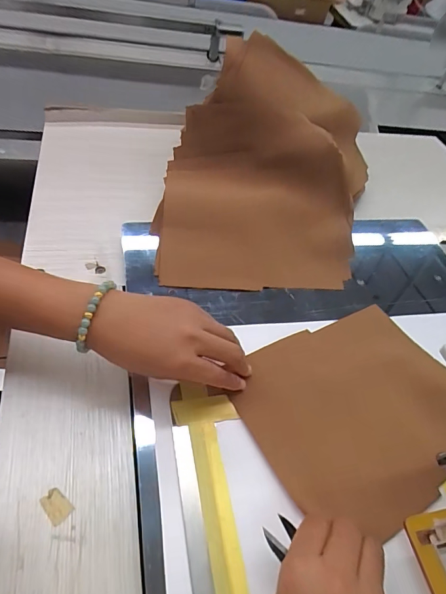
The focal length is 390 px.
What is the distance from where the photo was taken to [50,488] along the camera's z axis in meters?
0.314

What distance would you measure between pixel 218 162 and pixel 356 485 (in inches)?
16.33

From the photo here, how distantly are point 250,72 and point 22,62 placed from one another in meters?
0.705

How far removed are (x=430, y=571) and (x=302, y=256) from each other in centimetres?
32.9

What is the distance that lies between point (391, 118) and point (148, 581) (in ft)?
4.453

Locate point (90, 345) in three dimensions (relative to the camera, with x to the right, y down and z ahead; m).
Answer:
(-0.111, 0.040, 0.327)

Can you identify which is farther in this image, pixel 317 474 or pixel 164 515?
pixel 317 474

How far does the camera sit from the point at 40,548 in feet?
0.950

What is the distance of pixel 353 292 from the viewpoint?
1.579 ft

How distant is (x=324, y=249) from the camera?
501 millimetres

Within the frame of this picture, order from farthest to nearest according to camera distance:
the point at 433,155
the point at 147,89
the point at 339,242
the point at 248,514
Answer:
the point at 147,89
the point at 433,155
the point at 339,242
the point at 248,514

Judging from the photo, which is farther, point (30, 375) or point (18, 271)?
point (30, 375)

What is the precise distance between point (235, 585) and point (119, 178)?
0.529m

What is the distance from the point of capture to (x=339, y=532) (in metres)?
0.254

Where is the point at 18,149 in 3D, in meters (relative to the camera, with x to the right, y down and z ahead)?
(-0.451, -0.324, 0.862)

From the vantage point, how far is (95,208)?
54.7 cm

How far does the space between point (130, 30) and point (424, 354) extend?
3.130 ft

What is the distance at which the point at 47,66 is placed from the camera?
36.47 inches

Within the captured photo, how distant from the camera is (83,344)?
1.076 ft

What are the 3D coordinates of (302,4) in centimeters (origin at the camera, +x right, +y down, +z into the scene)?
(35.1, -130.2, 174.3)

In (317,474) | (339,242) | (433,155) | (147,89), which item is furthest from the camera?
(147,89)

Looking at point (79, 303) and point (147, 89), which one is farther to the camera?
point (147, 89)

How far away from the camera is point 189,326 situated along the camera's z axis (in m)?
0.318
